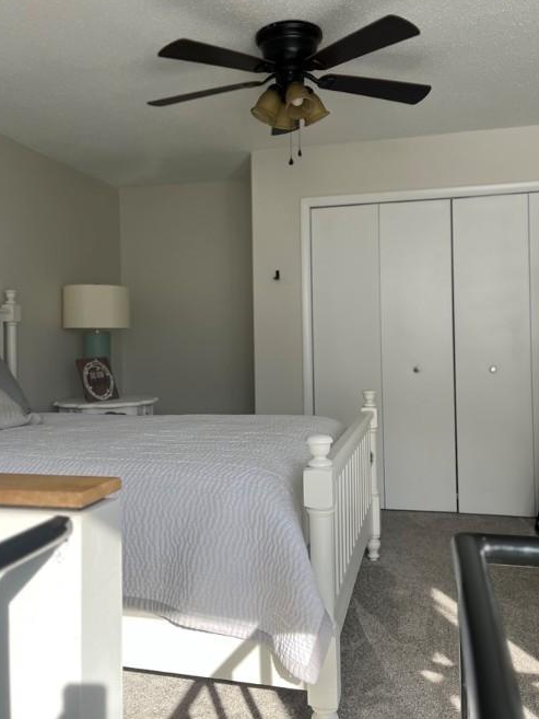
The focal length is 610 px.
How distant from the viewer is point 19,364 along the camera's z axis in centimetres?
379

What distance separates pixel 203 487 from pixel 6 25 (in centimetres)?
196

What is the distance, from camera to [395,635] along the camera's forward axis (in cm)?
236

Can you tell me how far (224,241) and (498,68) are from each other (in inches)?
99.6

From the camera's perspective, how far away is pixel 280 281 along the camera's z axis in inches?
164

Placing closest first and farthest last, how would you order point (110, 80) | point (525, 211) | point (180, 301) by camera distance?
point (110, 80) < point (525, 211) < point (180, 301)

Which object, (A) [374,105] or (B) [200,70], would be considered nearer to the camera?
(B) [200,70]

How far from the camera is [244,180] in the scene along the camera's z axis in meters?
4.81

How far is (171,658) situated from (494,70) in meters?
2.86

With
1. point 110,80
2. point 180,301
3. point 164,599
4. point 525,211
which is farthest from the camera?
point 180,301

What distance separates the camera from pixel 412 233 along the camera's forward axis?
399 centimetres

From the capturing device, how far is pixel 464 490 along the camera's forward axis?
4001 mm

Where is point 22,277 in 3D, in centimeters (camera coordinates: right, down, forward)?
(-154, -51, 379)

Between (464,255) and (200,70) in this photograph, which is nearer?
(200,70)

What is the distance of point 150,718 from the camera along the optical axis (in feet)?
6.16

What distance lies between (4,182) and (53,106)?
68 cm

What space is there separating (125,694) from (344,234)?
2.99m

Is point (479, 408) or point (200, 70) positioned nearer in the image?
point (200, 70)

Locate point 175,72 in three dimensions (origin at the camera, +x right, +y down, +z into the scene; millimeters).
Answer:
(-439, -1339, 2802)

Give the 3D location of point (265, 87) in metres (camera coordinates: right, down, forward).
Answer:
(-0.02, -1.34, 2.96)

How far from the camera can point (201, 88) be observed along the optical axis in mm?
2960

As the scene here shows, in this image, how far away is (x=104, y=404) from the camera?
3.90 metres

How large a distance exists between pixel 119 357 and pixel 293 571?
147 inches
